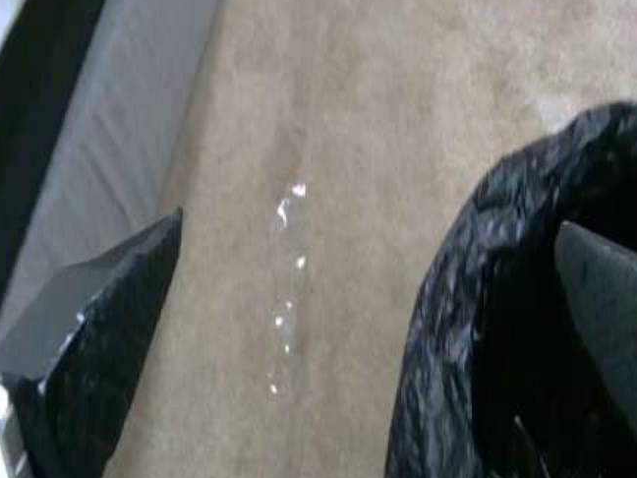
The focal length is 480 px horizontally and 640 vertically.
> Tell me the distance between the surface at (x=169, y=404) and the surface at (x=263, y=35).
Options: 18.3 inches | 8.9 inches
18.3 inches
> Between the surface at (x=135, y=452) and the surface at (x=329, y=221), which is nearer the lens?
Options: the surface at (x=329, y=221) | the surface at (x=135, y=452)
the surface at (x=135, y=452)
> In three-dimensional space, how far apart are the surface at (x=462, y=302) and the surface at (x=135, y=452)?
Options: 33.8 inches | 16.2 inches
16.2 inches
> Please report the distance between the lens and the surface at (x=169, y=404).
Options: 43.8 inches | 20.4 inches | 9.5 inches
20.4 inches
